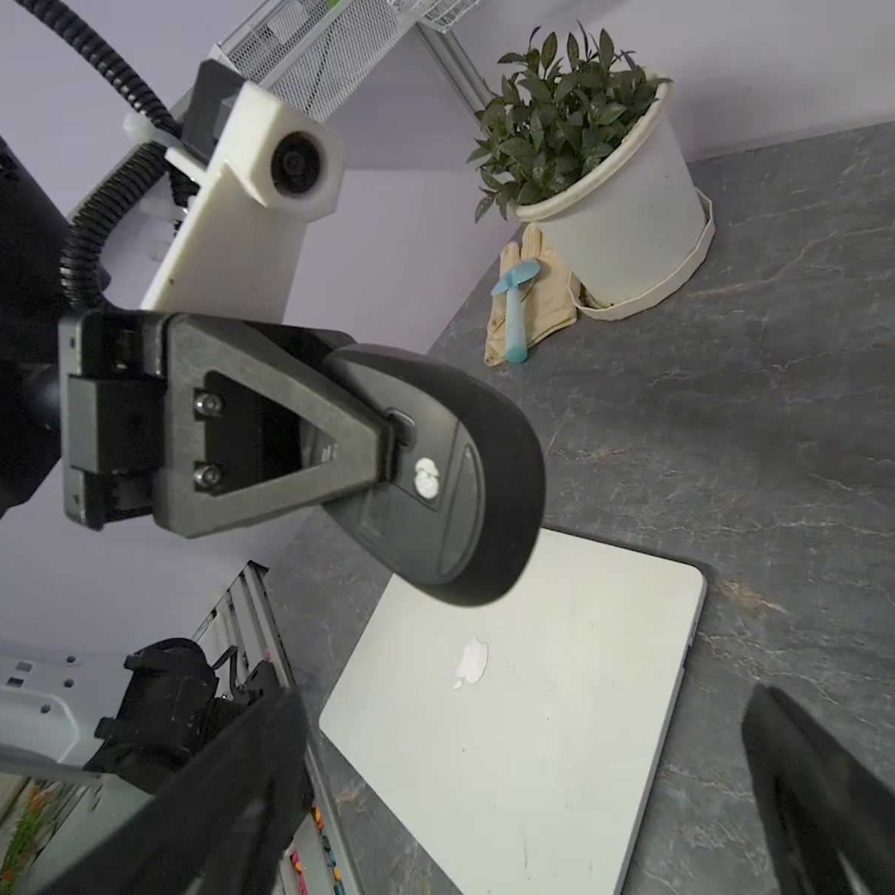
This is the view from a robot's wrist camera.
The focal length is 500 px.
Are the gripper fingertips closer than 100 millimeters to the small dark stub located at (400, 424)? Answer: yes
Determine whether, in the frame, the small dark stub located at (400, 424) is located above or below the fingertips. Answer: above
